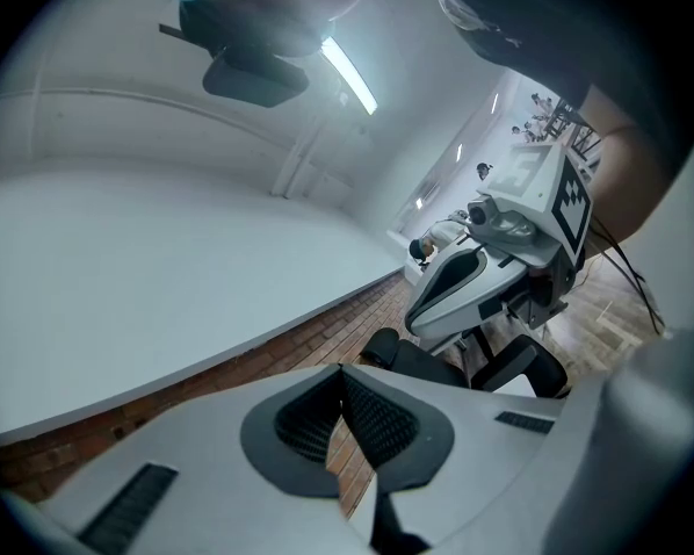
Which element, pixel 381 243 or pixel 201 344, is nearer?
pixel 201 344

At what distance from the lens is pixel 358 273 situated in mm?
1402

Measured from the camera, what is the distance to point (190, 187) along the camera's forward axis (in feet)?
2.770

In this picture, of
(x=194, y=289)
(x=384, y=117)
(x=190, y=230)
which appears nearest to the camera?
(x=194, y=289)

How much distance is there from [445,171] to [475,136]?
1.469m

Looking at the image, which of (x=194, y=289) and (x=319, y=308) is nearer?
(x=194, y=289)

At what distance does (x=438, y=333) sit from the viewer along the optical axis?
0.129m

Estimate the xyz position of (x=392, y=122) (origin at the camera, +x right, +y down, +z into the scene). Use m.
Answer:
(0.792, -2.575, 2.326)

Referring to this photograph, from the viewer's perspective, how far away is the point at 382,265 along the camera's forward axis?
2008 mm

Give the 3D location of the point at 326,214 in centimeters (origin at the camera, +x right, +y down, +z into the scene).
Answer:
(-26.9, -85.3, 227.0)

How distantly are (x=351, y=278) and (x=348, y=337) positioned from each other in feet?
1.429

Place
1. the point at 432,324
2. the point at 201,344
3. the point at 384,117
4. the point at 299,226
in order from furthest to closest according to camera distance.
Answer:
the point at 384,117 → the point at 299,226 → the point at 201,344 → the point at 432,324

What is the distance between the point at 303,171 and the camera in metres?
1.779

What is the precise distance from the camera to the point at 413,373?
0.806 metres

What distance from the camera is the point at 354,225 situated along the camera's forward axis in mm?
2759

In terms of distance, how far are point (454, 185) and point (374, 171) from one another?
3.971 m

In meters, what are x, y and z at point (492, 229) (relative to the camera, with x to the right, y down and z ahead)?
(0.127, -0.042, 0.126)

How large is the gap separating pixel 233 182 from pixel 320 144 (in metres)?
1.223

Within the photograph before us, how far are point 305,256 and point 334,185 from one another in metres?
2.053

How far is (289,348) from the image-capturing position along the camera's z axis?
2.274ft

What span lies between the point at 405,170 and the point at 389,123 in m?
0.847

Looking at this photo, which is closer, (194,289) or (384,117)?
(194,289)

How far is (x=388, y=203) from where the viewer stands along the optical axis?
284.6cm
